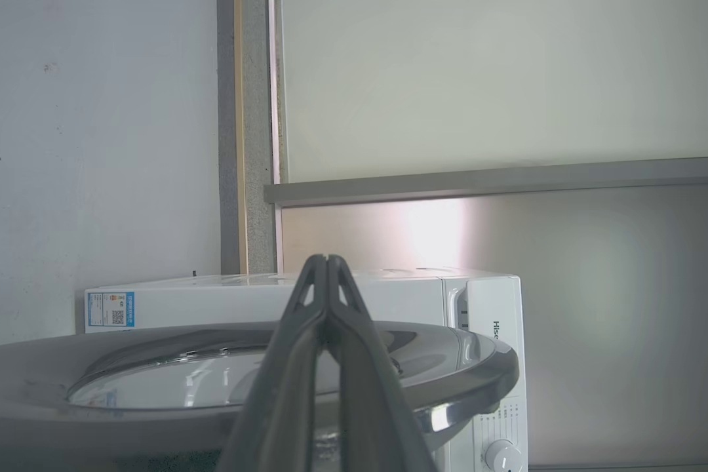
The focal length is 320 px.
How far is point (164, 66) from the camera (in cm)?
103.3
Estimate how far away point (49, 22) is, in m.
0.631
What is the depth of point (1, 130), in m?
0.532
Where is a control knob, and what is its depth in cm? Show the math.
Position in the image: (503, 453)
Edges: (482, 455), (522, 455)
Span in the image = 522 - 482 = 40 px
Actual span ≈ 5.7 cm
Distance from the camera = focal length · actual span / span in the image = 320 · 5.7 / 40 = 45.6 cm
